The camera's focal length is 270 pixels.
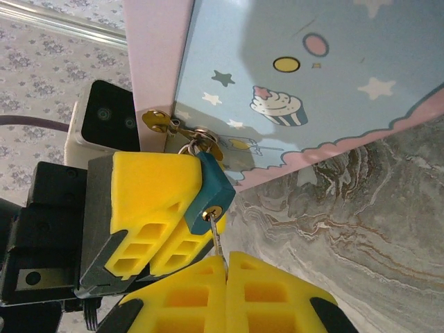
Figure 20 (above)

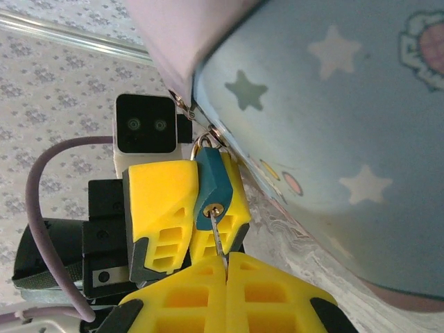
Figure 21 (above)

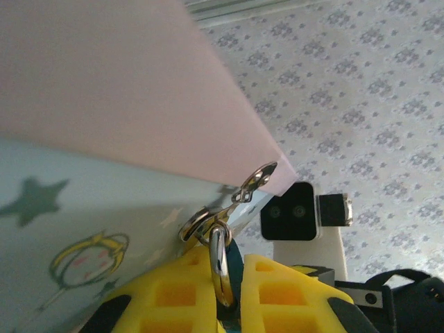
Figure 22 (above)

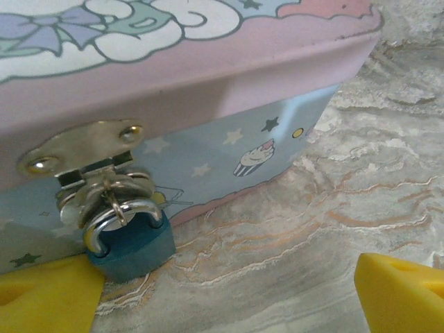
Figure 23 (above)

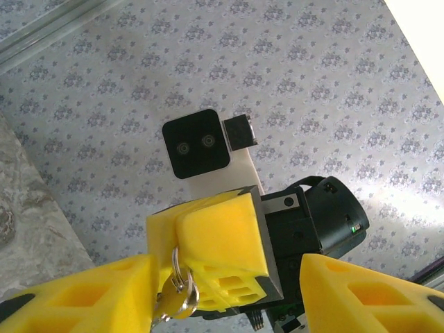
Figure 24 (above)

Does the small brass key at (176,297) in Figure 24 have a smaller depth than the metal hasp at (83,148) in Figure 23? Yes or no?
No.
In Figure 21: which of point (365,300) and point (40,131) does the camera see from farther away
Point (40,131).
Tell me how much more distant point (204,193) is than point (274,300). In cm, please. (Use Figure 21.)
2.8 centimetres.
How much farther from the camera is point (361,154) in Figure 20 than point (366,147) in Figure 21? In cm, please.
10.1 centimetres.
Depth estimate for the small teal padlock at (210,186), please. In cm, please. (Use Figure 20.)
10.3 centimetres.
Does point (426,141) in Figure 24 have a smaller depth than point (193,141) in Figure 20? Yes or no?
No.
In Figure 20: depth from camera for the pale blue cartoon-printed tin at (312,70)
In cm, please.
6.5 centimetres.
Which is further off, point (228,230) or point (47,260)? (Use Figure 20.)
Point (228,230).
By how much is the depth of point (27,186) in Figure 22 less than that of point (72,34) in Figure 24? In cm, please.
64.4 centimetres.
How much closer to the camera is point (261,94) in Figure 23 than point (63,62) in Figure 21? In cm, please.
67.1 centimetres.
